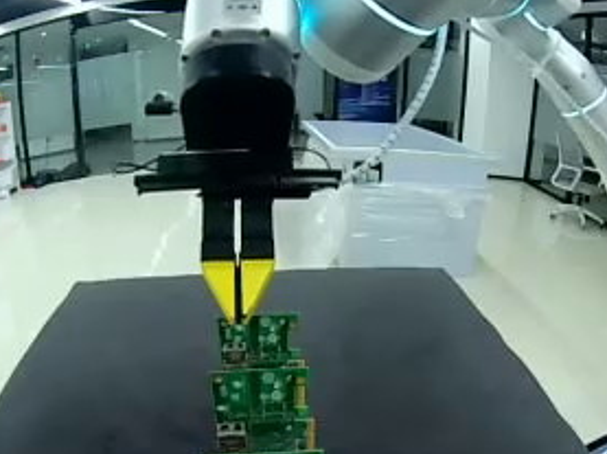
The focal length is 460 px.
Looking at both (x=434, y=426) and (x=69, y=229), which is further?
(x=69, y=229)

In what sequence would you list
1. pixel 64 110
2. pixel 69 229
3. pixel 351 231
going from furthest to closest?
pixel 64 110
pixel 69 229
pixel 351 231

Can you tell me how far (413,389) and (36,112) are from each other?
20.394ft

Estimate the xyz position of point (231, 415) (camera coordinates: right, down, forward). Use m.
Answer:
(-0.051, 0.125, 0.291)

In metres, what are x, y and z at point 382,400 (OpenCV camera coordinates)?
(0.088, 0.191, 0.481)

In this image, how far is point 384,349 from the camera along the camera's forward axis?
585 millimetres

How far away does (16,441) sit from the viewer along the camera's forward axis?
39.3cm

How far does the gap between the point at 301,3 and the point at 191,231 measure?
127.26 inches

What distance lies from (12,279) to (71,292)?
2.578 meters

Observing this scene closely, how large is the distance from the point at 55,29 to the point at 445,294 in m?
6.218

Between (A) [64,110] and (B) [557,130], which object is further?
(A) [64,110]

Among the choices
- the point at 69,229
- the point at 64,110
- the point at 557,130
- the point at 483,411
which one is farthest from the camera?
the point at 64,110

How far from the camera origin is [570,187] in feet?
13.974

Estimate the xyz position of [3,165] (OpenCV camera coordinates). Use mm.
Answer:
(-3829, -1050, 5065)

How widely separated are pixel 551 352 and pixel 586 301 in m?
0.855

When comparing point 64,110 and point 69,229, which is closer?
point 69,229

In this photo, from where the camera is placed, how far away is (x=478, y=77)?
16.519ft

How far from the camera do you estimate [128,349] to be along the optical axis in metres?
0.579

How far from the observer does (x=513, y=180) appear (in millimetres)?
5582

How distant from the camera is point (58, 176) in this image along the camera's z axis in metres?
5.385

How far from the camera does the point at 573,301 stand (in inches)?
102.18

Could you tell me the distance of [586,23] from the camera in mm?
4175

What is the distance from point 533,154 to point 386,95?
1974mm
